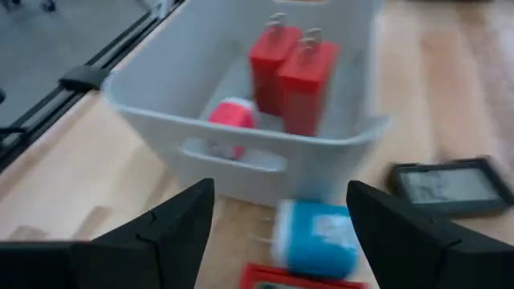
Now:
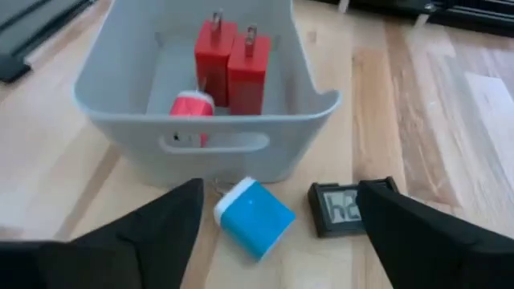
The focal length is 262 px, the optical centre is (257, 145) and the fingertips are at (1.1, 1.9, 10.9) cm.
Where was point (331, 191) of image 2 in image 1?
[412, 171]
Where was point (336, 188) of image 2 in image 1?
[415, 168]
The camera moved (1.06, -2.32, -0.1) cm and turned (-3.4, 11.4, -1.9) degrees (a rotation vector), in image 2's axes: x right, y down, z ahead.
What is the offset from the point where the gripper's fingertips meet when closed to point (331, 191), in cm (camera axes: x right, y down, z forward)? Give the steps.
Match in image 1: (412, 171)
Lens distortion: small
Corrected for the turn = (412, 171) rotated by (3.4, -11.4, 1.9) degrees = (347, 158)
Parallax in y = 158 - 191 = -33 px
Pixels from centre = 158 - 145 = 13 px
Depth = (focal length × move down - pixels from centre × move ahead) / parallax = (262 × (-2.32) - 13 × (-0.1)) / (-33) = (-607.84 - (-1.3)) / (-33) = -606.54 / (-33) = 18.4 cm
Right of the camera = (x - centre x) × depth / focal length = (331 - 257) × 18.4 / 262 = 5.2 cm
Down from the camera = (y - centre y) × depth / focal length = (191 - 145) × 18.4 / 262 = 3.2 cm
Offset = (right, down, depth) - fingertips = (5.2, 3.2, 18.4) - (1.1, 1.9, 10.9) = (4.1, 1.3, 7.5) cm
Between the fingers? no
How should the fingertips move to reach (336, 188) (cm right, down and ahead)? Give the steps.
Match in image 1: (415, 168)
Lens distortion: small
Corrected for the turn = (415, 168) rotated by (3.4, -11.4, 1.9) degrees = (350, 155)
Parallax in y = 155 - 188 = -33 px
Pixels from centre = 155 - 145 = 10 px
Depth = (focal length × move down - pixels from centre × move ahead) / parallax = (262 × (-2.32) - 10 × (-0.1)) / (-33) = (-607.84 - (-1)) / (-33) = -606.84 / (-33) = 18.4 cm
Right of the camera = (x - centre x) × depth / focal length = (336 - 257) × 18.4 / 262 = 5.5 cm
Down from the camera = (y - centre y) × depth / focal length = (188 - 145) × 18.4 / 262 = 3.0 cm
Offset = (right, down, depth) - fingertips = (5.5, 3.0, 18.4) - (1.1, 1.9, 10.9) = (4.4, 1.1, 7.5) cm
Between the fingers? no
